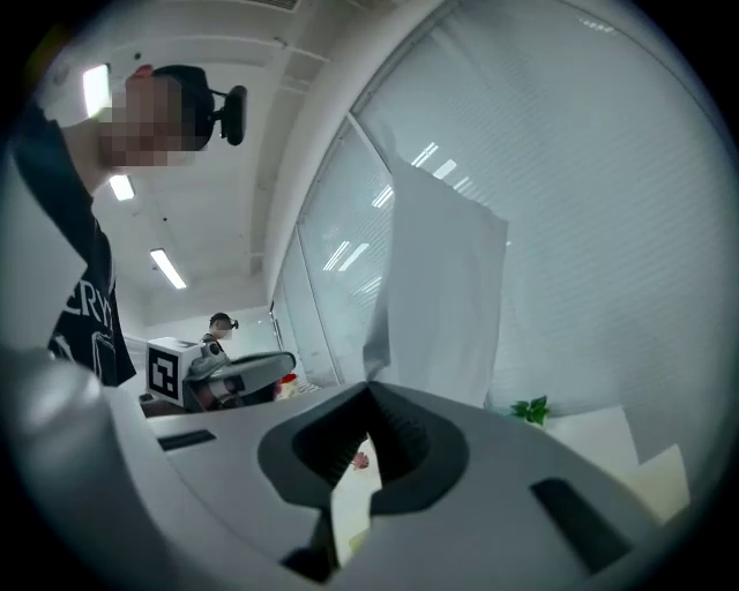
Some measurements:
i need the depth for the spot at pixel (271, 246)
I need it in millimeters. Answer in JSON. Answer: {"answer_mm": 2438}
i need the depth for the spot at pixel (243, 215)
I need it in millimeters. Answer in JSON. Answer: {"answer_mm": 2102}
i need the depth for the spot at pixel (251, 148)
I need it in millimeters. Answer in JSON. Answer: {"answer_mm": 1327}
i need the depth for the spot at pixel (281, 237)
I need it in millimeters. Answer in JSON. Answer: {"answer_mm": 1941}
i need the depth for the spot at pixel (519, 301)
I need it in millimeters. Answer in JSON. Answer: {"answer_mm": 389}
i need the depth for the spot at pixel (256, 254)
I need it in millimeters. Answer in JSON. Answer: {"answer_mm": 3018}
